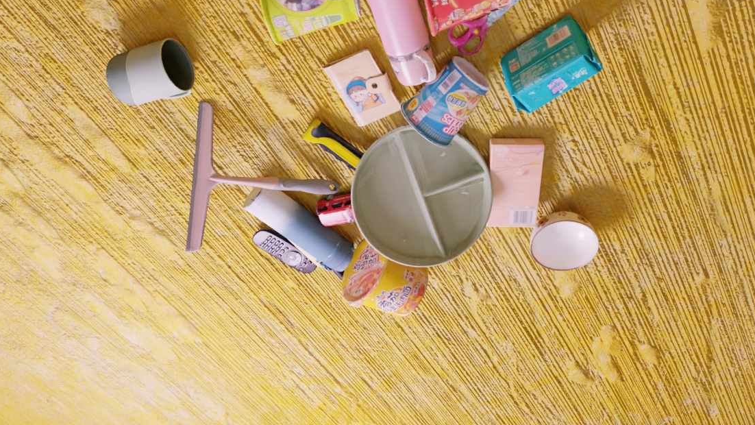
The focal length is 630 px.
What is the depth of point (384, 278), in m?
1.091
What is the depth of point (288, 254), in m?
1.182
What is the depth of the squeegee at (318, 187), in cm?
105.0
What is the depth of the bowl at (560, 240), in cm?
108.0
